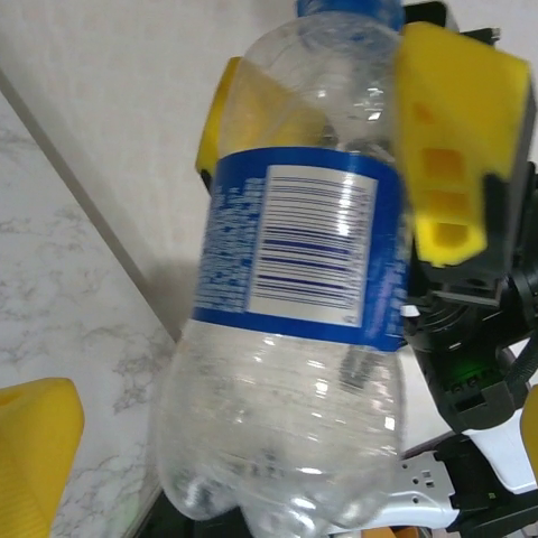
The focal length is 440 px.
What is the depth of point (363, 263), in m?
0.103
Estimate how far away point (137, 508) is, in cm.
48.4
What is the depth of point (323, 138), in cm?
10.4
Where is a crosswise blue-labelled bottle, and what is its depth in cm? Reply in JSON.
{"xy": [279, 415], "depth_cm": 9.5}
